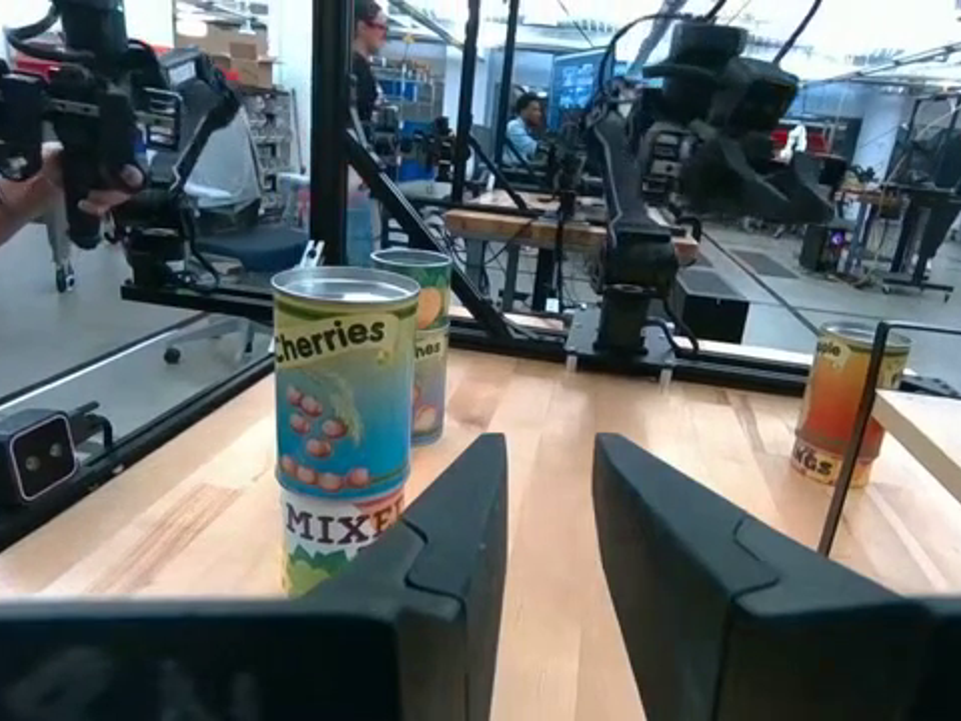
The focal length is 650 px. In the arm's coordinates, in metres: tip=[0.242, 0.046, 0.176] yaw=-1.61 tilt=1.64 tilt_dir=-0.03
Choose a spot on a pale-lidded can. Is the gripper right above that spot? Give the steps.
Pale-lidded can: pixel (345, 307)
Going straight down, the gripper lands: below the image
Gap right in the image ≈ -0.076 m
Gap up in the image ≈ 0.169 m
Image right, in the arm's axes = (cos(yaw), sin(yaw)) = (cos(-1.61), sin(-1.61)) = (-0.039, -0.999)
Image up, in the arm's axes = (-sin(yaw), cos(yaw)) = (0.999, -0.039)
Move = gap right * image right + gap up * image up = -0.076 * (-0.039, -0.999) + 0.169 * (0.999, -0.039) = (0.172, 0.069) m
Goal = tip + move = (0.242, 0.046) + (0.172, 0.069) = (0.414, 0.115) m
Distance to move = sqrt(0.172^2 + 0.069^2) = 0.185 m
Lined up (within 0.02 m)? 0.185 >= 0.02, so no
